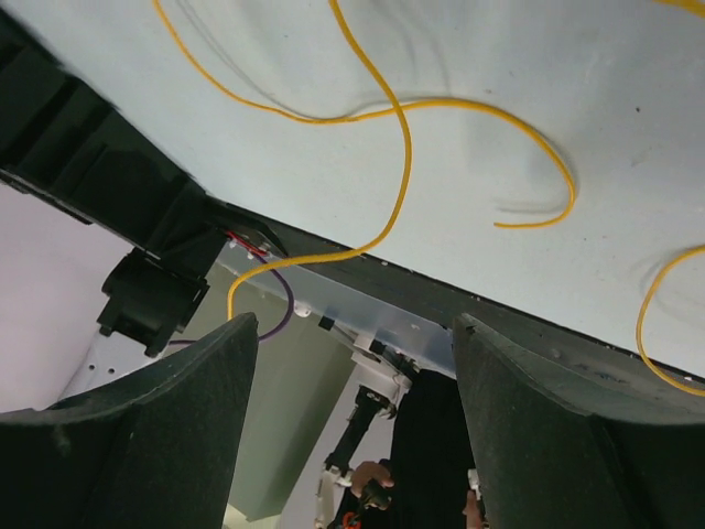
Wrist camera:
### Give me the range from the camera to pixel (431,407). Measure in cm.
~101.4cm.

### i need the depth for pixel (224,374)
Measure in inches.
~4.4in.

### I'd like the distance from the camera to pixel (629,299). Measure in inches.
~8.1in.

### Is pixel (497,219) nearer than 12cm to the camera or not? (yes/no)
No.

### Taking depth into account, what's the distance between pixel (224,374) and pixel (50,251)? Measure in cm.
~69.9cm.

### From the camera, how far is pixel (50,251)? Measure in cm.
~65.4cm.

